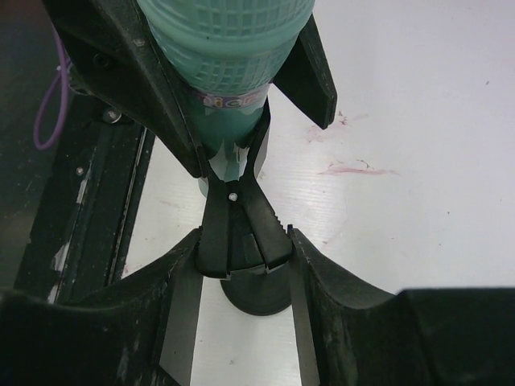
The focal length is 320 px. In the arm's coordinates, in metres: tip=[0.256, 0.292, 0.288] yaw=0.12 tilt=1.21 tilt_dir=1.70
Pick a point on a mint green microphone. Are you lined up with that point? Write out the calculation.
Mint green microphone: at (228, 46)
Where the gripper would land if it went straight down: (246, 236)
Offset right in the picture ~ 0.001 m
Offset up in the picture ~ 0.028 m
Picture right, in the arm's axes = (cos(yaw), sin(yaw)) = (cos(0.12), sin(0.12)) = (0.993, 0.120)
Picture up, in the arm's axes = (-sin(yaw), cos(yaw)) = (-0.120, 0.993)
Move = offset right * picture right + offset up * picture up = 0.001 * (0.993, 0.120) + 0.028 * (-0.120, 0.993) = (-0.002, 0.028) m
Target = tip + move = (0.256, 0.292) + (-0.002, 0.028) = (0.254, 0.320) m
Distance to move = sqrt((-0.002)**2 + 0.028**2) = 0.028 m
Lined up (within 0.02 m)? 0.028 >= 0.02, so no
